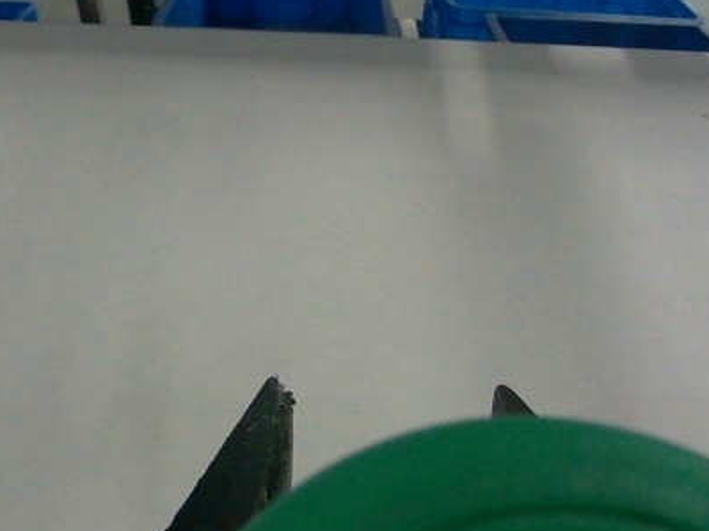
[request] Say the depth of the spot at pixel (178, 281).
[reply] 31.8 cm
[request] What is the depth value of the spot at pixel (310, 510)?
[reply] 6.1 cm
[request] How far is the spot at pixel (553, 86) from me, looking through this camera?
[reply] 44.0 cm
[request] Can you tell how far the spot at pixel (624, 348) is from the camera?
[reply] 31.3 cm
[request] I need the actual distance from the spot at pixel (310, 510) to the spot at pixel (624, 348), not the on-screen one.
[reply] 27.9 cm
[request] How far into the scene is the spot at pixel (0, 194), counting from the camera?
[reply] 34.5 cm
